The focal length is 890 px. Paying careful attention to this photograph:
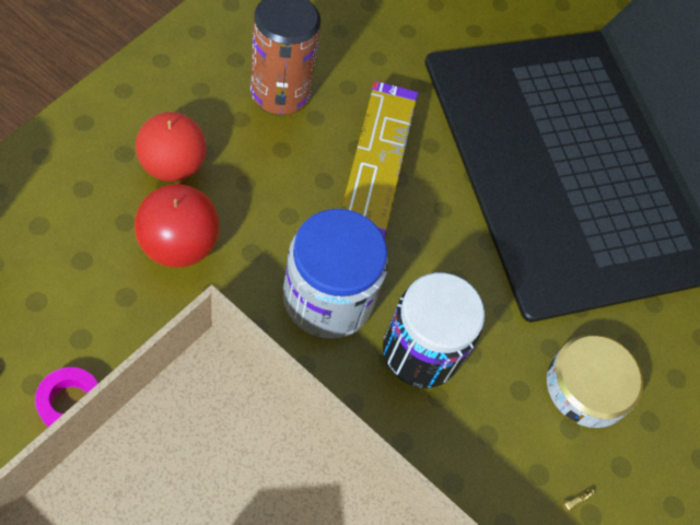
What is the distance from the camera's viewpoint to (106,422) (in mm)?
787

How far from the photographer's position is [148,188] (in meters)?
0.906

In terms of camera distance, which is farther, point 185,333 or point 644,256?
point 644,256

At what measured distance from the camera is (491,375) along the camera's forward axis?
0.860 m

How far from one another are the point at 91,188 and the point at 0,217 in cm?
9.0

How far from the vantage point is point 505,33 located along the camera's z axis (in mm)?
1070

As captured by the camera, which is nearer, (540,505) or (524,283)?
(540,505)

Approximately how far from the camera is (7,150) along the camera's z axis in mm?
905

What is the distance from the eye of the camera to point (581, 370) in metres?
0.836

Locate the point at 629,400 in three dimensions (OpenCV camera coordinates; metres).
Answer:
(0.260, 0.129, 0.828)

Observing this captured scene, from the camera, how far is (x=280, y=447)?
79.7 centimetres

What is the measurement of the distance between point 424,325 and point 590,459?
218 mm

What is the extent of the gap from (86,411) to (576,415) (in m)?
0.439

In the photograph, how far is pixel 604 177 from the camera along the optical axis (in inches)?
38.27

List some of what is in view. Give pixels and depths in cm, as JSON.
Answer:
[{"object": "jar", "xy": [433, 329], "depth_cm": 76.3}, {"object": "box", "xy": [380, 153], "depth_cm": 91.8}, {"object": "laptop", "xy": [585, 156], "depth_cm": 98.3}]

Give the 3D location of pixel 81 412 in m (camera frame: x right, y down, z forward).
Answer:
(-0.218, 0.122, 0.725)

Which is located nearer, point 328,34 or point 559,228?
point 559,228

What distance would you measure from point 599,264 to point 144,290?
18.10 inches
